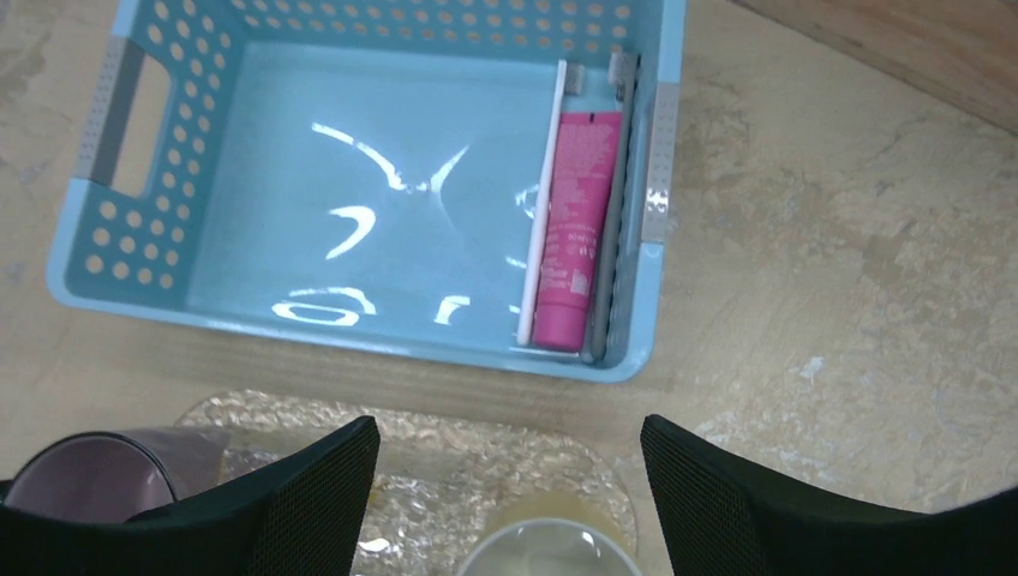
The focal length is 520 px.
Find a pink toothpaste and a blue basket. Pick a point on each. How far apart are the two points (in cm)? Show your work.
Pink toothpaste: pixel (588, 132), depth: about 31.9 cm
Blue basket: pixel (323, 227), depth: about 33.5 cm
Offset in the image plane: about 17.8 cm
Depth offset = 33.5 - 31.9 = 1.6 cm
Straight-line distance = sqrt(offset in the image plane^2 + depth offset^2) = sqrt(17.8^2 + 1.6^2) = 17.9 cm
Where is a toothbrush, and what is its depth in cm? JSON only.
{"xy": [570, 71], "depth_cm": 33.2}
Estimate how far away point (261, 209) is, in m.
0.34
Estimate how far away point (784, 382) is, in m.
0.30
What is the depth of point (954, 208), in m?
0.31
